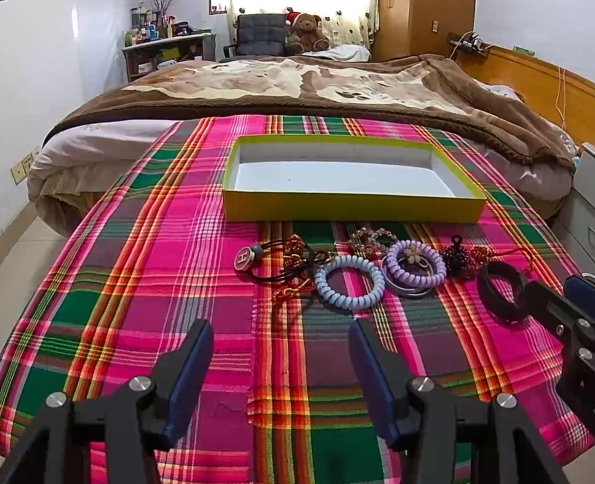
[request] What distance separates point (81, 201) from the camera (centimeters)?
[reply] 64.7
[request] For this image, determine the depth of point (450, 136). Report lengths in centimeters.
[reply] 52.1
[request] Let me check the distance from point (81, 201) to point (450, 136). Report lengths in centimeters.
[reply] 89.4
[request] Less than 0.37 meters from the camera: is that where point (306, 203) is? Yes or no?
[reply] Yes
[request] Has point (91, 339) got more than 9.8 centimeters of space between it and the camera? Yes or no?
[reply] Yes
